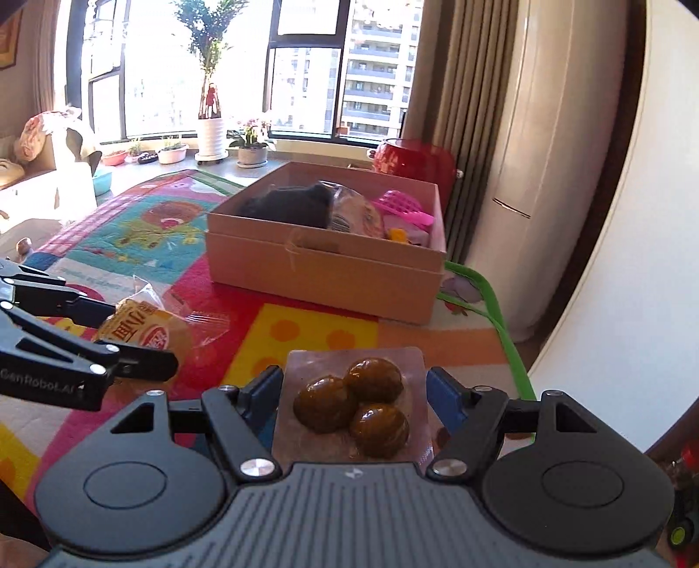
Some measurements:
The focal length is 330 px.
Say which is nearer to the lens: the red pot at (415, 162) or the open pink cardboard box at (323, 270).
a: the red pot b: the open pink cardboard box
b
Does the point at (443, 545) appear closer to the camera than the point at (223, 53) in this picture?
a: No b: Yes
b
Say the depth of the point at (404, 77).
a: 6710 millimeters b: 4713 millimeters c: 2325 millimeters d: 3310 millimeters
c
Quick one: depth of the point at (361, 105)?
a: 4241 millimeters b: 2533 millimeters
b
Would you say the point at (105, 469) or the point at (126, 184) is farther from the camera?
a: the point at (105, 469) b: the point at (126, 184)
b
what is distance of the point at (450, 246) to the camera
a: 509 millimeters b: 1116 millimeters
b
